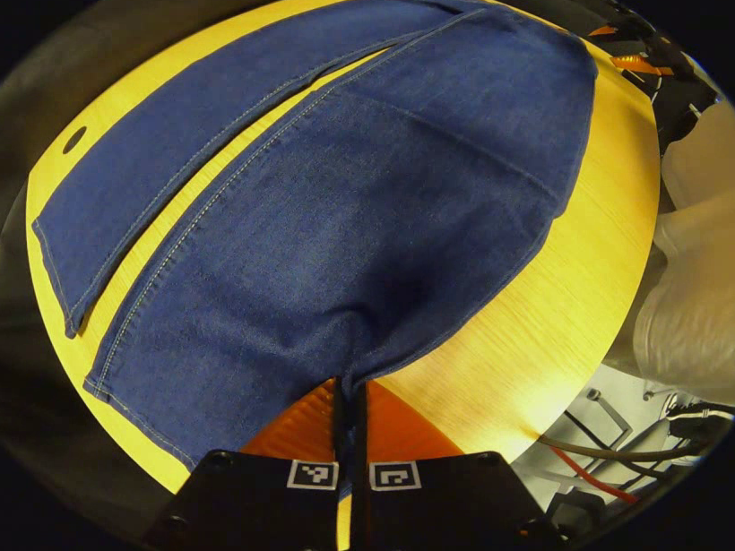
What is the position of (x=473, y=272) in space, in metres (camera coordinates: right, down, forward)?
(0.053, -0.001, 0.137)

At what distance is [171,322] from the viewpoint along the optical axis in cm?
13.6

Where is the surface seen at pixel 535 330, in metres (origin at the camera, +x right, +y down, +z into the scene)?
(0.092, 0.034, 0.135)

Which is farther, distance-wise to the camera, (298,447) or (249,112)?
(249,112)

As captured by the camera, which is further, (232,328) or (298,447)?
(232,328)

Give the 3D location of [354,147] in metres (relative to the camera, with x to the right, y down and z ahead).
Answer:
(-0.007, -0.085, 0.152)

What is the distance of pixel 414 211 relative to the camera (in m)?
0.144

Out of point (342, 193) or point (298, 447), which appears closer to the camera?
point (298, 447)

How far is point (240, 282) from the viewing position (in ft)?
0.455

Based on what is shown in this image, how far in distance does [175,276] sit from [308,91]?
0.570 ft

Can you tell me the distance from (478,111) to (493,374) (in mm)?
186

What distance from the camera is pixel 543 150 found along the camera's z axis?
0.148 metres

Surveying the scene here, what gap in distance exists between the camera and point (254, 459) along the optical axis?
0.202ft

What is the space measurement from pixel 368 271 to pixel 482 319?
0.064 metres

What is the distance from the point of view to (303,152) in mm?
153

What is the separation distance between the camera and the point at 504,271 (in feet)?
0.447

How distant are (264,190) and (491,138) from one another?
0.144m

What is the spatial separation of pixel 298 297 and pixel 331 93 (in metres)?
0.161

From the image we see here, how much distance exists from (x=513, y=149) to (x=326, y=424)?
194 mm

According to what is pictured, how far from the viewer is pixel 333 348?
0.431ft

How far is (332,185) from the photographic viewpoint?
0.147m
